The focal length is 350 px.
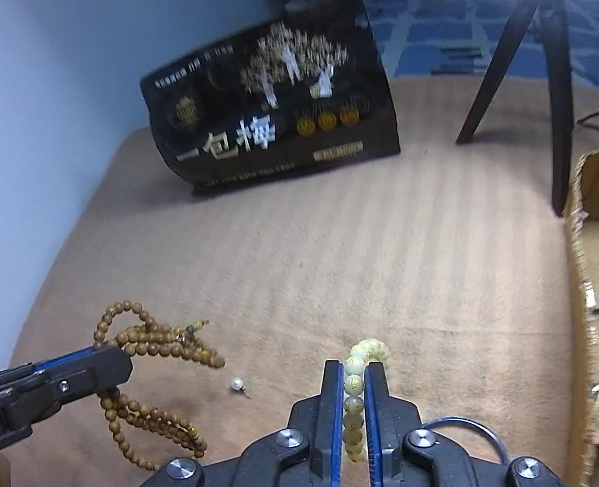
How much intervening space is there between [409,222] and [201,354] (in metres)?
0.178

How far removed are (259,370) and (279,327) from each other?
0.035 meters

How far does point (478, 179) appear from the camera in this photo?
26.1 cm

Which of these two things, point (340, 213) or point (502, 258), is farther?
point (340, 213)

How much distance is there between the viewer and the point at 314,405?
0.092m

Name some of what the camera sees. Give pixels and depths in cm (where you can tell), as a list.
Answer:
- blue ring bangle [480, 429]
- ring-light tripod [557, 66]
- pale yellow-green bead bracelet [355, 393]
- small pearl earring [236, 385]: 22.4 cm
- black printed box [272, 108]: 30.0 cm

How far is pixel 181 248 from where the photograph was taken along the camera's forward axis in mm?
345

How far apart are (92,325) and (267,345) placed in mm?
236

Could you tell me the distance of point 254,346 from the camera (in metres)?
0.242

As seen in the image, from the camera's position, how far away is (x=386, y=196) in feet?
0.933

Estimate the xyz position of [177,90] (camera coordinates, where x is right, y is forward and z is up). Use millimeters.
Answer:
(-125, 307, 153)

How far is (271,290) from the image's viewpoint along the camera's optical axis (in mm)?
267

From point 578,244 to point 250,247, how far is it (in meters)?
0.251

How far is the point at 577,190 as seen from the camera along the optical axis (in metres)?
0.150

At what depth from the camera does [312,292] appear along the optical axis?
0.825 ft

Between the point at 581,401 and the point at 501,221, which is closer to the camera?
the point at 581,401

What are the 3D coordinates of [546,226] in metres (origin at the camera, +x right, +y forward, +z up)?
(0.181, 0.210, 0.017)
